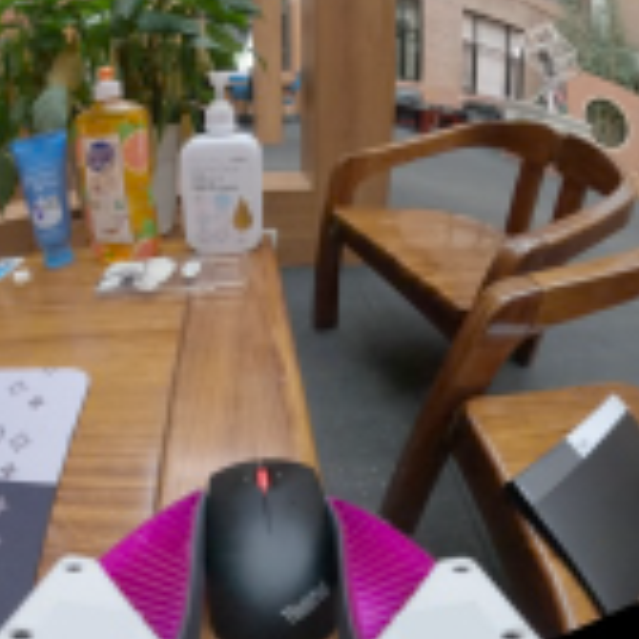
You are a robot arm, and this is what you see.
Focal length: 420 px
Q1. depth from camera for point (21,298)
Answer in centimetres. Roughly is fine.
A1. It's about 36 cm away.

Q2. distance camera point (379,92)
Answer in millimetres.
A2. It's roughly 1366 mm from the lens.

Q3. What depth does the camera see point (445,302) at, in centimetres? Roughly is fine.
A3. Its depth is about 74 cm.

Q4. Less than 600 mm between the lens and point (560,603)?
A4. yes

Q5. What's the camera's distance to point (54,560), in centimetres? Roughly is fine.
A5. Maybe 15 cm.

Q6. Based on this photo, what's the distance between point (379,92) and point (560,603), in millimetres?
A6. About 1546 mm, straight-line.

